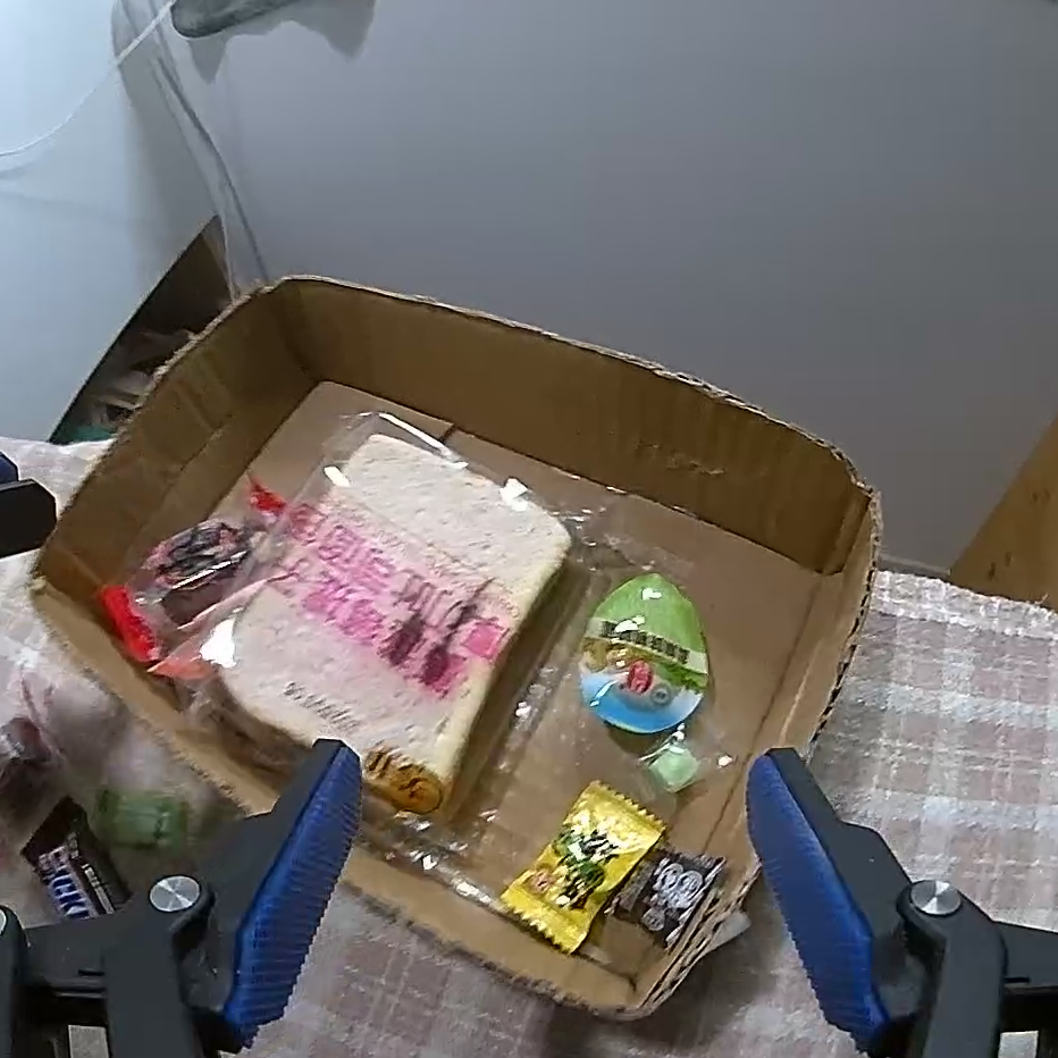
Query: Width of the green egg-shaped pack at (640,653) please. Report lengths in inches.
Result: I'd put it at 1.6 inches.
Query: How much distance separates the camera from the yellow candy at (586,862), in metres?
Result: Maybe 0.192 metres.
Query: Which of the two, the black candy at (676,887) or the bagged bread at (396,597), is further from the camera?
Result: I'd go with the bagged bread.
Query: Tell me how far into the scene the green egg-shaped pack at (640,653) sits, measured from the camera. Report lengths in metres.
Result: I'd estimate 0.207 metres.
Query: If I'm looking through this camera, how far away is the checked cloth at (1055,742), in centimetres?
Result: Approximately 20.3 centimetres.
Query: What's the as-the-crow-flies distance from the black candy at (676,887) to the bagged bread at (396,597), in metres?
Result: Straight line: 0.114 metres.
